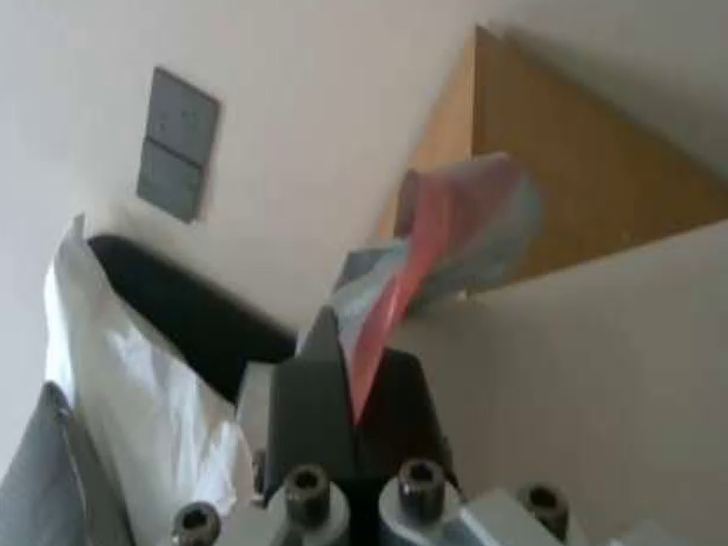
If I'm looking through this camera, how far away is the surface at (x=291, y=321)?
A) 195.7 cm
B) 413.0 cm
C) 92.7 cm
C
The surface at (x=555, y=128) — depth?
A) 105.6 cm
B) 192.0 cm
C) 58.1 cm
C
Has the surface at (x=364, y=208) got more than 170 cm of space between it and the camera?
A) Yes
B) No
B
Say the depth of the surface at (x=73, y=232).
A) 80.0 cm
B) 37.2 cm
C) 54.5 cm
A
